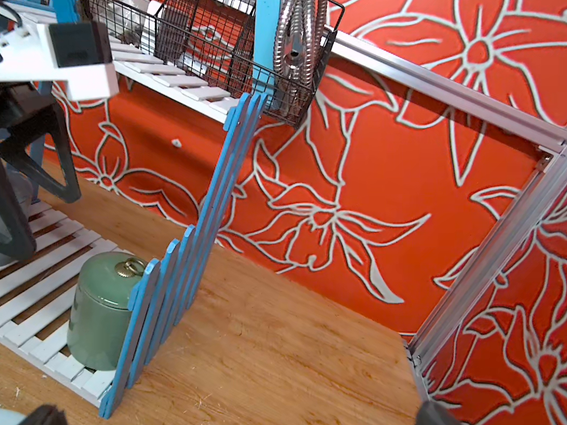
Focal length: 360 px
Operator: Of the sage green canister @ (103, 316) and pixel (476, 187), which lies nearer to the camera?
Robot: sage green canister @ (103, 316)
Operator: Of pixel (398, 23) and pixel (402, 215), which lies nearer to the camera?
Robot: pixel (398, 23)
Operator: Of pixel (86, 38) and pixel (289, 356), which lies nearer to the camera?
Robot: pixel (86, 38)
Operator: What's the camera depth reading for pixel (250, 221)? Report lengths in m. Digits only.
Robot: 0.710
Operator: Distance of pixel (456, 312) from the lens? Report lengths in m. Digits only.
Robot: 0.693
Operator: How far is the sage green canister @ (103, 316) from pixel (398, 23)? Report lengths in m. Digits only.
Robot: 0.561
